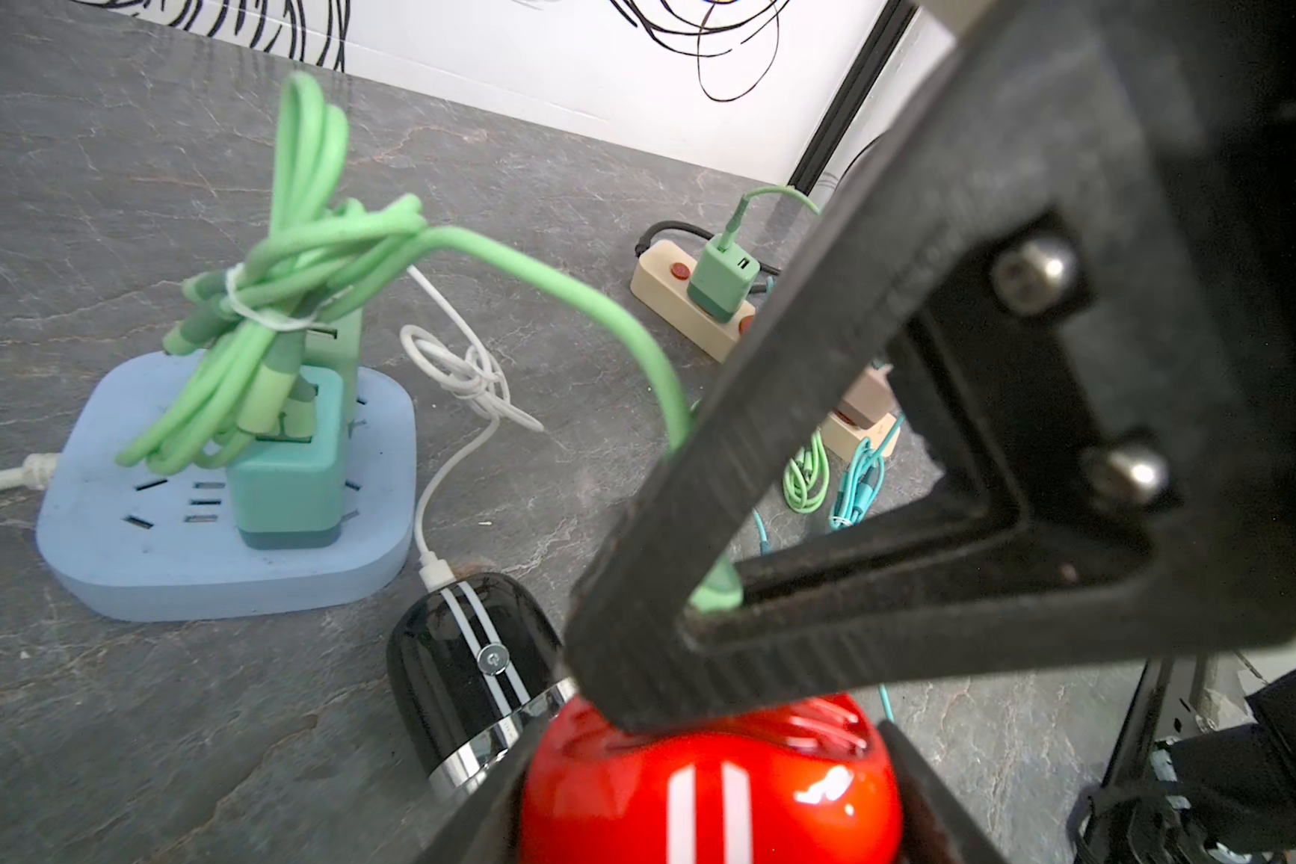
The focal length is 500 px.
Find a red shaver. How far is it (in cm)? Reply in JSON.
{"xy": [697, 832], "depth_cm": 5.9}
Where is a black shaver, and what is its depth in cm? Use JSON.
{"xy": [473, 667], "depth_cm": 17.6}
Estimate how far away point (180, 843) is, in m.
0.144
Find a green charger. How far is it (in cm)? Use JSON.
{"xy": [288, 483], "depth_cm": 15.2}
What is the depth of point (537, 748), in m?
0.072
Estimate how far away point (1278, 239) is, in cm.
4.2
